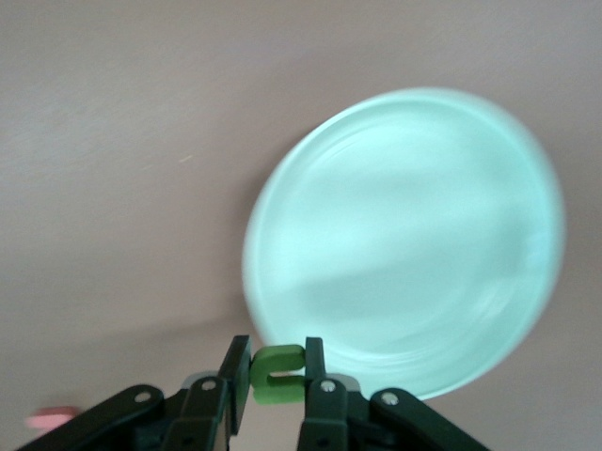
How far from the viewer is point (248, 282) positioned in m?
0.239

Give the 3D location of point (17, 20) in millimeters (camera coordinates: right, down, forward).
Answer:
(-153, -111, 194)

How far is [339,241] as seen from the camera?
0.236 m

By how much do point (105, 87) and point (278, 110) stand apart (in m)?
0.099

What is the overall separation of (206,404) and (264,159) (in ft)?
0.492

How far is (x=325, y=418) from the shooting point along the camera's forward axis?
99 millimetres

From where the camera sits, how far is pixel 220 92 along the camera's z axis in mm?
214

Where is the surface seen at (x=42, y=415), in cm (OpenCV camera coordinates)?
(-17.1, 12.4, 23.8)

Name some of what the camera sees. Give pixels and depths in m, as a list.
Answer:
- green plate (404, 236): 0.241 m

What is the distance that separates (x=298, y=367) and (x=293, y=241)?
0.091 metres

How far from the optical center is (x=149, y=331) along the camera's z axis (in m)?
0.239

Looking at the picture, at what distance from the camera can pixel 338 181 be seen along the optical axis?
22.6cm

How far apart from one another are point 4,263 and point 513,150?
31.8 centimetres

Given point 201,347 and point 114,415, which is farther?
point 201,347

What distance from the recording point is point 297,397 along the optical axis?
0.155m

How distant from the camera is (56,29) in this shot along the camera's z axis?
0.197 meters

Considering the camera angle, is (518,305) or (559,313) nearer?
(518,305)

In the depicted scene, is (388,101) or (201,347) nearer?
(388,101)
